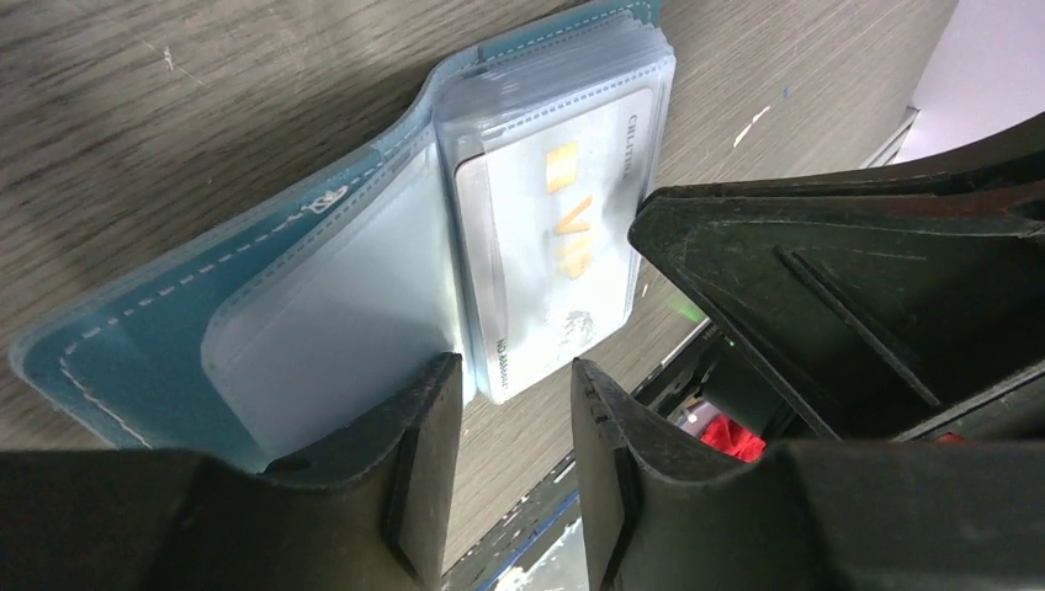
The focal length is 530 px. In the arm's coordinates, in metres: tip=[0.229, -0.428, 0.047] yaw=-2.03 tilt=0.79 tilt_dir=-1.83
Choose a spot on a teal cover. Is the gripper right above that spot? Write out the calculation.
Teal cover: pixel (122, 357)
Spot straight below the gripper: (504, 355)
Offset right in the picture ≈ -0.074 m
Offset up in the picture ≈ 0.042 m
Picture right, in the arm's axes = (cos(yaw), sin(yaw)) = (cos(-2.03), sin(-2.03)) = (-0.443, -0.896)
Picture up, in the arm's axes = (-sin(yaw), cos(yaw)) = (0.896, -0.443)
Move = offset right * picture right + offset up * picture up = -0.074 * (-0.443, -0.896) + 0.042 * (0.896, -0.443) = (0.070, 0.048) m
Target = tip + move = (0.229, -0.428) + (0.070, 0.048) = (0.299, -0.380) m
Distance to move = sqrt(0.070^2 + 0.048^2) = 0.085 m
Lined up (within 0.02 m)? 0.085 >= 0.02, so no
